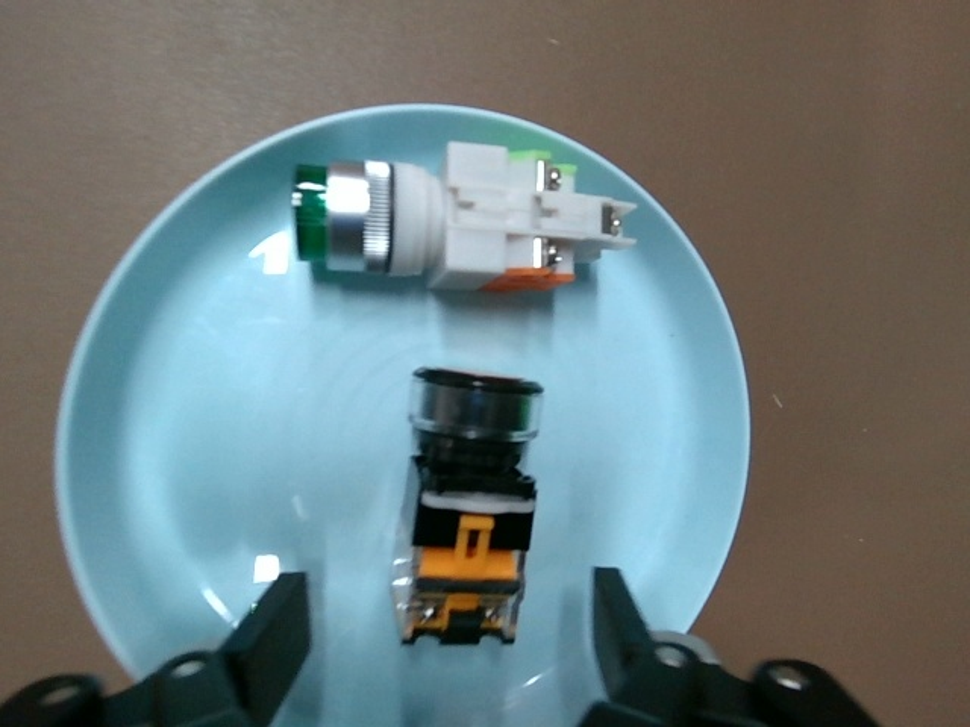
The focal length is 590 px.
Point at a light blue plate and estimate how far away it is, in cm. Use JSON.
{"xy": [234, 430], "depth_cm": 15.9}
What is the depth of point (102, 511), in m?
0.144
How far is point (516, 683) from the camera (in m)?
0.179
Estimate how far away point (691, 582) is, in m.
0.184
